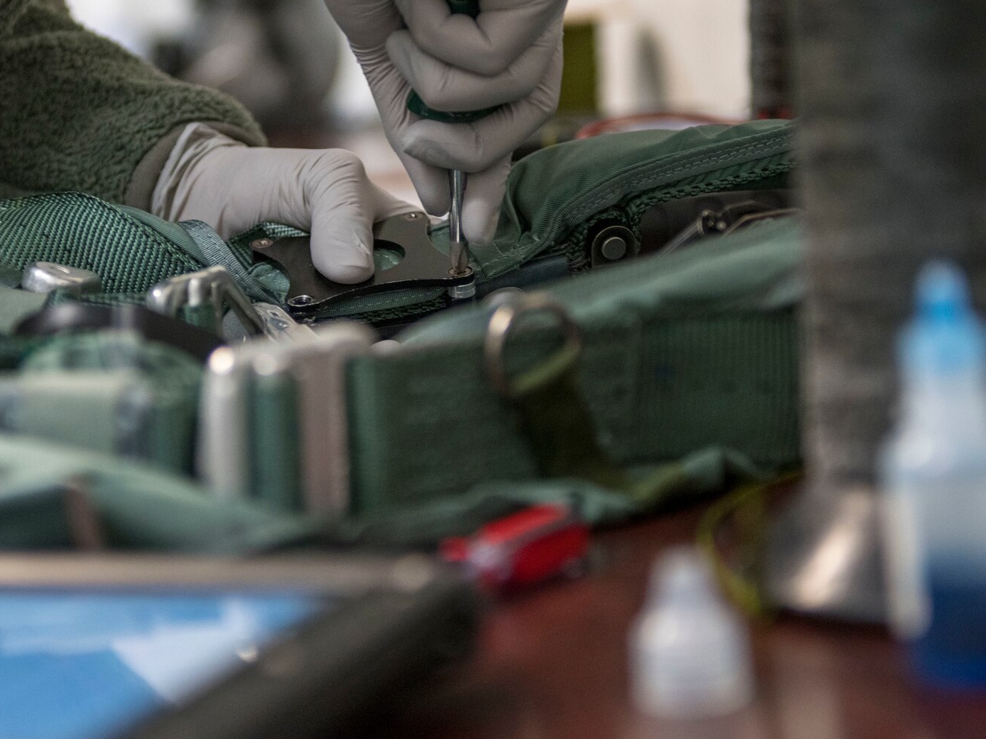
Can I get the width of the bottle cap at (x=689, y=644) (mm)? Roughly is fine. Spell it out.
Twenty-seven millimetres
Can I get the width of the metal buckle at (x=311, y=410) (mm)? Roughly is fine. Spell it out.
Fifty-four millimetres
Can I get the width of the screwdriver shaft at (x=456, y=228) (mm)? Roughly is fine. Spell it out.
Six millimetres
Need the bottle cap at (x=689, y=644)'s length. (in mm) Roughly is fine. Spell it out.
Thirty-nine millimetres
